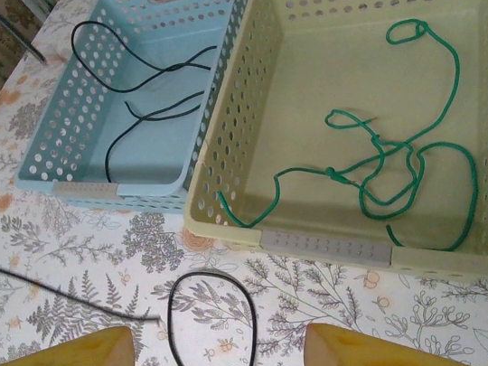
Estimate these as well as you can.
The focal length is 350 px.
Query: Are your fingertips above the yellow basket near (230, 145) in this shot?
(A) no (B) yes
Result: (A) no
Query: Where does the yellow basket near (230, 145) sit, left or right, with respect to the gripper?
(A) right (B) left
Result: (A) right
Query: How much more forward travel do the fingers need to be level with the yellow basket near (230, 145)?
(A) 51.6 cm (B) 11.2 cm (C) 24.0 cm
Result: (C) 24.0 cm
